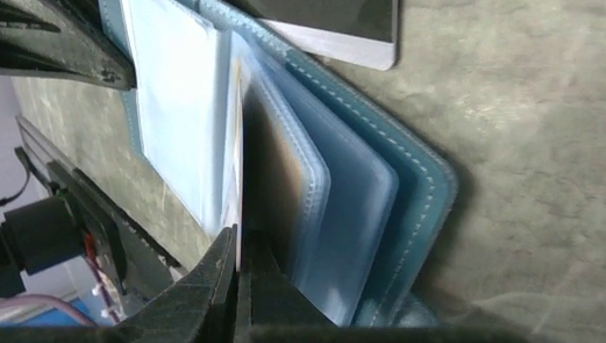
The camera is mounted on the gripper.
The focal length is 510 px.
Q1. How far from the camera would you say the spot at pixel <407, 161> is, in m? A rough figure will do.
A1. approx. 0.11 m

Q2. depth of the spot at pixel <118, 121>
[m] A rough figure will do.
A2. approx. 0.29 m

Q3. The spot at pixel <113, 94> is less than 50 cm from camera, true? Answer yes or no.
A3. yes

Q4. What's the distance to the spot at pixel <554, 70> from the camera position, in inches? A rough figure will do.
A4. approx. 3 in

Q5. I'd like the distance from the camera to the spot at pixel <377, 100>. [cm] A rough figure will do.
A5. approx. 12 cm

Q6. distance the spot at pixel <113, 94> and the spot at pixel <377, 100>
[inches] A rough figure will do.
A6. approx. 8 in

